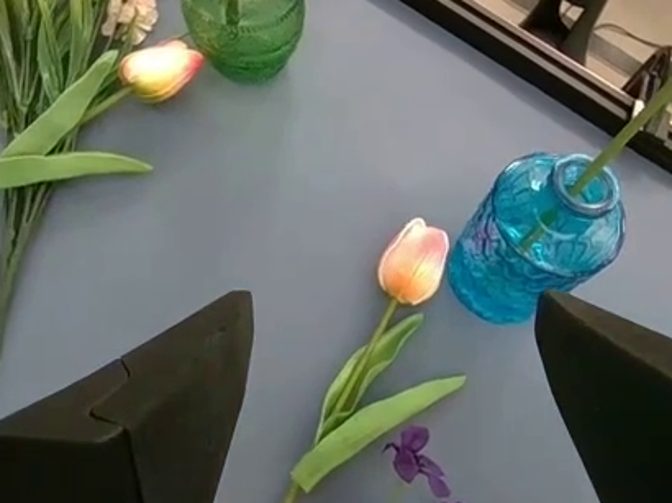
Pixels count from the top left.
Which 3D move takes the blue vase at 500,272 to the pink tulip at 417,251, stated as camera left/right, up/down and forward/back distances? Give it in mm. Use signs: + is right and up and forward.
-37, 9, 28
Is the pink tulip at 417,251 less than 60 millimetres wide? Answer yes or no.
Yes.
